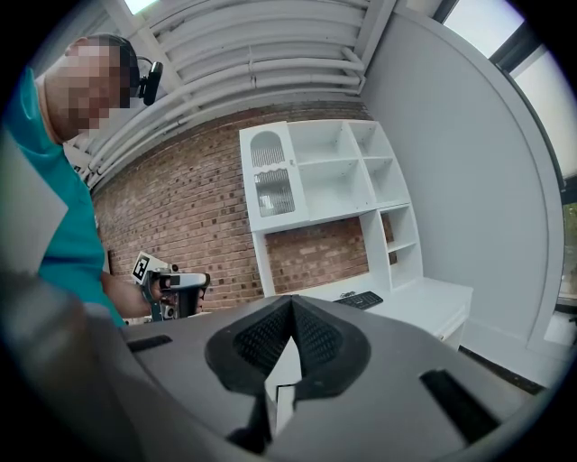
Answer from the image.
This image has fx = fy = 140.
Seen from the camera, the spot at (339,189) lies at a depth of ninety-six centimetres.
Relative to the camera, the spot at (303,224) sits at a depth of seventy-nine centimetres.
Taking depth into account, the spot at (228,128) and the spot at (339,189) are one hundred nineteen centimetres apart.
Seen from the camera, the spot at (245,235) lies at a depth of one hundred centimetres.
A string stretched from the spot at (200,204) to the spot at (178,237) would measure thirty-five centimetres.
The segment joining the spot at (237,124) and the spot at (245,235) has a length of one hundred eight centimetres.
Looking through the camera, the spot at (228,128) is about one hundred nine centimetres away.
